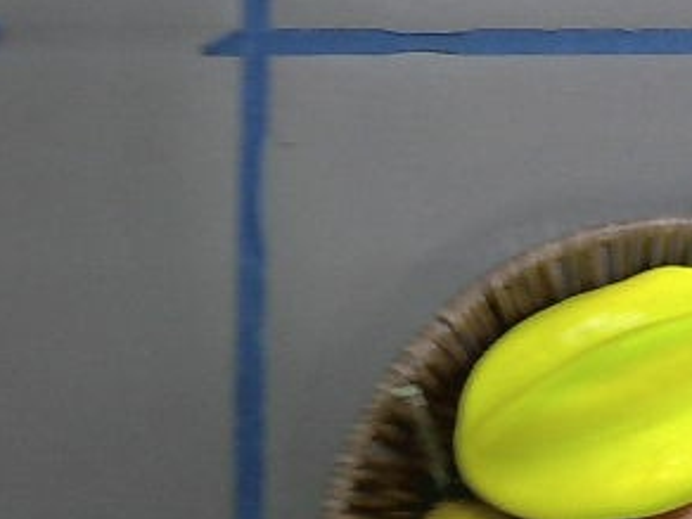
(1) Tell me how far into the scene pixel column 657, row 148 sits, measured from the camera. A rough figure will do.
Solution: roughly 37 cm
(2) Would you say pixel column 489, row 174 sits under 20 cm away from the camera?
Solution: no
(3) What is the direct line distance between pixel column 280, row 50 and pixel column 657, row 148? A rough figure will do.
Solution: roughly 13 cm
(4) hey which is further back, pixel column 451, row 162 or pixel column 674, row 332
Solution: pixel column 451, row 162
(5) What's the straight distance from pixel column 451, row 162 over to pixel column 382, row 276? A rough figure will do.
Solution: roughly 5 cm
